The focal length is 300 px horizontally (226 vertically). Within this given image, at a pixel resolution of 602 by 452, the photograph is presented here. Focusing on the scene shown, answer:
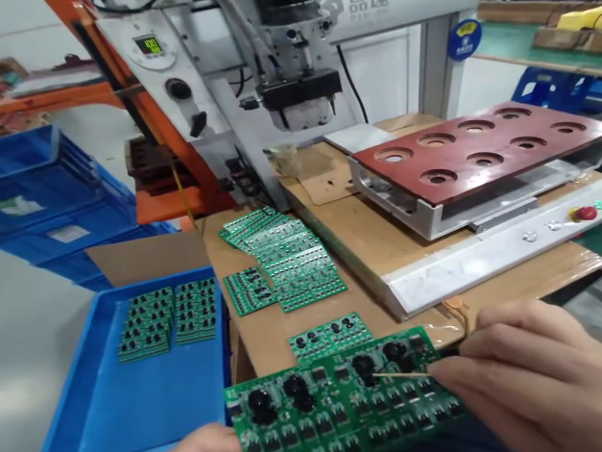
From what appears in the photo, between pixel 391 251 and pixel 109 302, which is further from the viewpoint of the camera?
pixel 109 302

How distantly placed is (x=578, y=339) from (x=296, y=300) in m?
0.472

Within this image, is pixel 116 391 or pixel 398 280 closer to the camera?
pixel 398 280

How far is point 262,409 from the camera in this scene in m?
0.164

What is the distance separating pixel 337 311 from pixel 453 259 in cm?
23.5

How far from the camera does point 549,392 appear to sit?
0.319 feet

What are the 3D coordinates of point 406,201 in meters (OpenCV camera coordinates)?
(0.156, -0.048, 0.429)

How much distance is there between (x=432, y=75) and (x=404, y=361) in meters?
0.811

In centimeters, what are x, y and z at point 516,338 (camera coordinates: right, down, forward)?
(9.6, 6.6, 11.6)

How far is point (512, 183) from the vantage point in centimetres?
43.2

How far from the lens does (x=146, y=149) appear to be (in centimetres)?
119.7

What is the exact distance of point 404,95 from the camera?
2.788ft

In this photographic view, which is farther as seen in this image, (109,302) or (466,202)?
(109,302)

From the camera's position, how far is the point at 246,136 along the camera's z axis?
0.598m

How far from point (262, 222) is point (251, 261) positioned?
0.397ft

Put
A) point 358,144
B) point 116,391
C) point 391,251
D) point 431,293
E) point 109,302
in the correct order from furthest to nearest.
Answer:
1. point 109,302
2. point 116,391
3. point 358,144
4. point 391,251
5. point 431,293

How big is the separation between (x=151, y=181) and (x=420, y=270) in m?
0.982

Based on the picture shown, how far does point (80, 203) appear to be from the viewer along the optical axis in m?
1.066

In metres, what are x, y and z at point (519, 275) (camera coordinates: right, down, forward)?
(0.379, 0.111, 0.462)

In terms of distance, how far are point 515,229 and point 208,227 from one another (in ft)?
2.219

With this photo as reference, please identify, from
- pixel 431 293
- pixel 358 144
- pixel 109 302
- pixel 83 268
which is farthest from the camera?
pixel 83 268

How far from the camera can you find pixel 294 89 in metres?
0.432

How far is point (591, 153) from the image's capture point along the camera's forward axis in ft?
1.435
